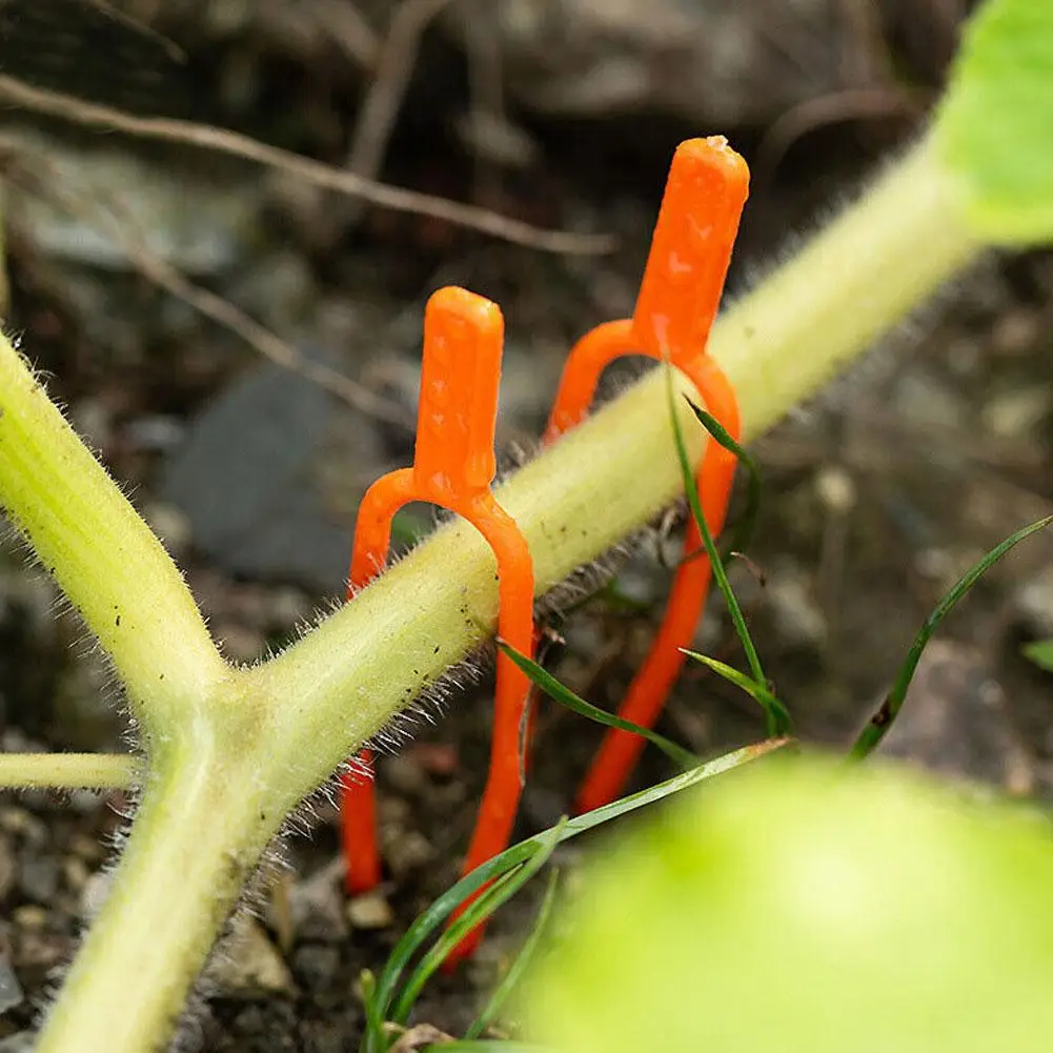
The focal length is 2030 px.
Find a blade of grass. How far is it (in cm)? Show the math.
Location: (534, 847)
Edge pixels: (379, 976), (784, 740)
Size in the image = sqrt((784 - 379)^2 + (976 - 740)^2) = 469 px
Actual size: about 6.1 cm
Depth = focal length * actual size / size in the image = 2030 * 6.1 / 469 = 26.4 cm
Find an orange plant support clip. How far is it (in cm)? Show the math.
Location: (672, 342)
Edge pixels: (609, 801), (699, 142)
Size in the image = sqrt((699 - 609)^2 + (801 - 142)^2) = 665 px
Actual size: about 9.4 cm
Depth = focal length * actual size / size in the image = 2030 * 9.4 / 665 = 28.7 cm
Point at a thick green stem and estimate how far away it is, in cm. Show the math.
Location: (634, 453)
Edge pixels: (281, 717), (950, 206)
Size in the image = sqrt((950 - 281)^2 + (717 - 206)^2) = 842 px
Actual size: about 12.8 cm
Depth = focal length * actual size / size in the image = 2030 * 12.8 / 842 = 30.9 cm
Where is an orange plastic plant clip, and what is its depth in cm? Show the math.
Location: (463, 492)
Edge pixels: (463, 292), (463, 951)
Size in the image = 951 - 292 = 659 px
Actual size: about 8.7 cm
Depth = focal length * actual size / size in the image = 2030 * 8.7 / 659 = 26.8 cm
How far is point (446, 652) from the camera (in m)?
0.288
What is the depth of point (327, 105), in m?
0.450
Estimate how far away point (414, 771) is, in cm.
35.1
